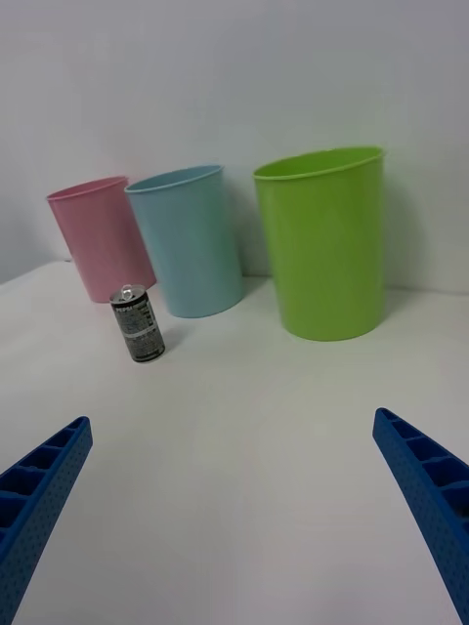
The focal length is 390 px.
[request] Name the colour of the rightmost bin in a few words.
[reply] Bright lime green
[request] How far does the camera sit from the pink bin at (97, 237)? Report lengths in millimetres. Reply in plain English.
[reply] The pink bin at (97, 237) sits about 727 millimeters away.
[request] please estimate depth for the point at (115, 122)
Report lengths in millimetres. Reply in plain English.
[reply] That's 755 millimeters.
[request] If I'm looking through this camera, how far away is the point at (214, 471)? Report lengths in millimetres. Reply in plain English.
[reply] About 371 millimeters.
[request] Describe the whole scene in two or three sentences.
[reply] Three open bins in pink, light blue and green stand in a row on a white surface against a pale wall. A small dark drink can stands in front of them on the left side. Two blue gripper fingers reach in from the lower left and lower right edges.
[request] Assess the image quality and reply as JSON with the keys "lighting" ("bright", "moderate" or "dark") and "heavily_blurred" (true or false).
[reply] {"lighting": "moderate", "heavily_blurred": false}
